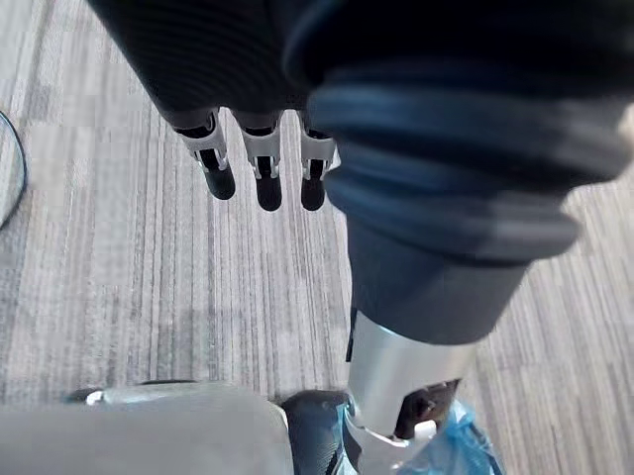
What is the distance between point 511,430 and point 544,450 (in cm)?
10.2

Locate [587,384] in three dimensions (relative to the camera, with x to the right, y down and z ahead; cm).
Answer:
(64.5, 33.8, 73.5)

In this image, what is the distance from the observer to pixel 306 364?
49.8 cm

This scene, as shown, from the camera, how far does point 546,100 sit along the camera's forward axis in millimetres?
42

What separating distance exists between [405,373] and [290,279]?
0.469 meters

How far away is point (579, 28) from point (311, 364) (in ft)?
1.703

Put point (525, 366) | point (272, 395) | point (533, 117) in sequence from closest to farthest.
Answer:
point (533, 117)
point (272, 395)
point (525, 366)

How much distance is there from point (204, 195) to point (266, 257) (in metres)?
0.153

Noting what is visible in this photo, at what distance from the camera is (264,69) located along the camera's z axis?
6.5cm

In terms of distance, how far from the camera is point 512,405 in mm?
629

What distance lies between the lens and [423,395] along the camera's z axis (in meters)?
0.075

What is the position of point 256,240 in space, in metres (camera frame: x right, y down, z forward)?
(-0.123, -0.011, 0.530)

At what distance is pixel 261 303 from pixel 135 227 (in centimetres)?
23.1

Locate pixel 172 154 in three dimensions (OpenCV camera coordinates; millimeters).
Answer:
(-265, -160, 522)

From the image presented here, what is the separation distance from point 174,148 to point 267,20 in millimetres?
555

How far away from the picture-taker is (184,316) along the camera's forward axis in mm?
463

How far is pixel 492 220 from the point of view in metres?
0.049

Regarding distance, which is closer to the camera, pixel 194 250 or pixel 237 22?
pixel 237 22

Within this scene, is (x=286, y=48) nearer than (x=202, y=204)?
Yes

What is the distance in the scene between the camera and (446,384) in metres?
0.073

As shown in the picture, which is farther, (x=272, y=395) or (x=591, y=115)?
(x=272, y=395)

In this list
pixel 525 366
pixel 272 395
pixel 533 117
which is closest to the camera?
pixel 533 117

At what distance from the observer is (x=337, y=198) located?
0.203 feet
